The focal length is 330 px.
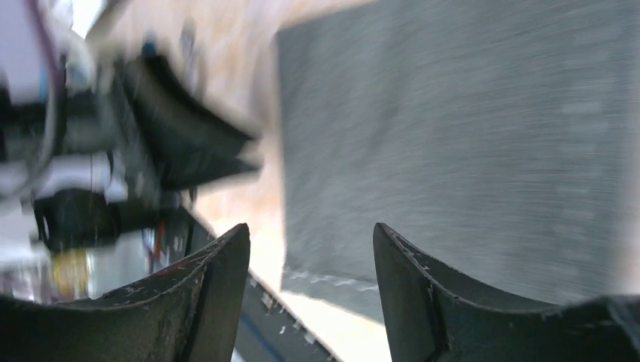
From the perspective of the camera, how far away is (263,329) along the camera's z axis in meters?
0.377

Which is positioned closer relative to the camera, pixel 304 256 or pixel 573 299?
pixel 573 299

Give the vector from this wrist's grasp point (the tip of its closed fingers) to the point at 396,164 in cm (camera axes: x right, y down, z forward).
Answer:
(6.2, -3.4, 9.8)

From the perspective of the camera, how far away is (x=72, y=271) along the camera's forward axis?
0.804 m

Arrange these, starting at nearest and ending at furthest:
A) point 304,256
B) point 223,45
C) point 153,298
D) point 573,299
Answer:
1. point 153,298
2. point 573,299
3. point 304,256
4. point 223,45

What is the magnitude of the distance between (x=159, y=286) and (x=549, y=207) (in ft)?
0.671

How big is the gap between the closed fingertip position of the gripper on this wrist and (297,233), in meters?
0.179

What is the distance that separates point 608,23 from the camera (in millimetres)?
162

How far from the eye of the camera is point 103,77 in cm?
21.7

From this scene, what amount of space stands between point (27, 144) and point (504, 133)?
12.86 inches

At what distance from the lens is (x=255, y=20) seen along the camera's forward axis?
325mm

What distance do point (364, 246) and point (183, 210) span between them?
298mm

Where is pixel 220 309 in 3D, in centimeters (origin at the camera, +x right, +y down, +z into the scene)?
(-3.1, 3.9, 9.9)

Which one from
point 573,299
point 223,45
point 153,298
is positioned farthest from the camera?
point 223,45

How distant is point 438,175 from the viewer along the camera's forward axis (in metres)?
0.227

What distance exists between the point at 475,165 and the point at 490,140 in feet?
0.059

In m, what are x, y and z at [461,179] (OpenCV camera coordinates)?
(0.094, -0.002, 0.217)

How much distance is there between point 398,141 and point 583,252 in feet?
0.425

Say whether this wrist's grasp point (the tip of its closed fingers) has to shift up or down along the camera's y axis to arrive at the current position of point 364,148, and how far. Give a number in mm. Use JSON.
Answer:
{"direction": "up", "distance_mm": 48}

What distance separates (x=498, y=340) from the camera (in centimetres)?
5.0

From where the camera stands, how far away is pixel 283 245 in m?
0.340

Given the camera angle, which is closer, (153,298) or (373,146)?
(153,298)

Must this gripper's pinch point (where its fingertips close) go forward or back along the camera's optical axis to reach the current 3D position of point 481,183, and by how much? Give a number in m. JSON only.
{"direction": "forward", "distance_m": 0.061}

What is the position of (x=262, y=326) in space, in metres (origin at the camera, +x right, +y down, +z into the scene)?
(-0.068, 0.166, 0.378)

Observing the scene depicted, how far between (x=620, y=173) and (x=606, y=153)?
1.2 centimetres

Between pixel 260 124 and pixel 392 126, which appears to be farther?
pixel 260 124

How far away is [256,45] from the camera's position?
1.078ft
